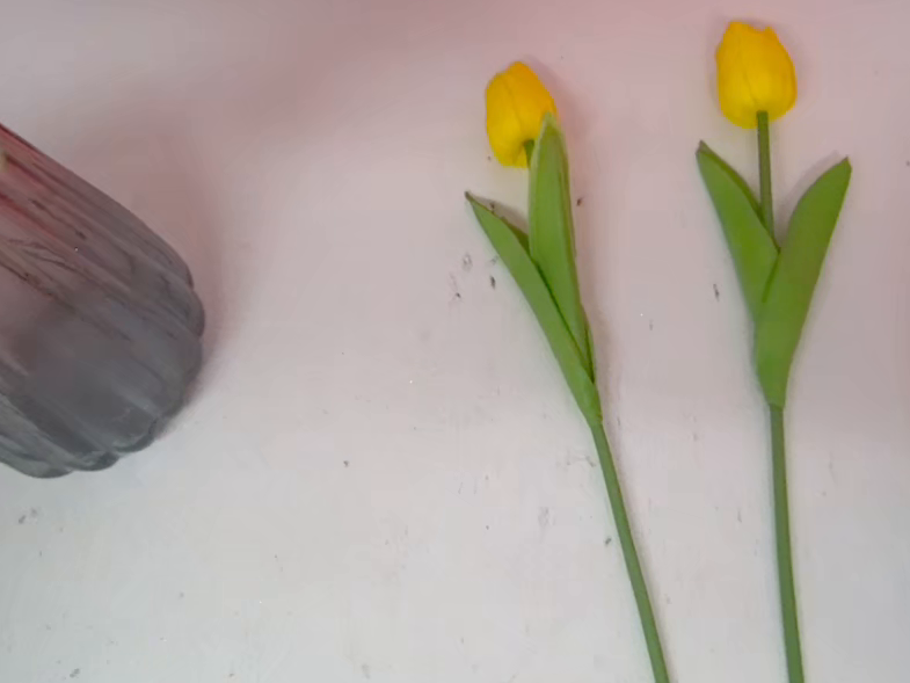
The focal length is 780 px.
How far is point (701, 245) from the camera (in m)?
0.351
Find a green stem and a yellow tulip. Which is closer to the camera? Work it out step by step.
Green stem: at (786, 556), depth ≈ 29.3 cm
Yellow tulip: at (523, 101), depth ≈ 36.0 cm
Depths: 29.3 < 36.0
Answer: green stem
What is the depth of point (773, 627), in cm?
28.7
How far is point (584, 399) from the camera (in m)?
0.318
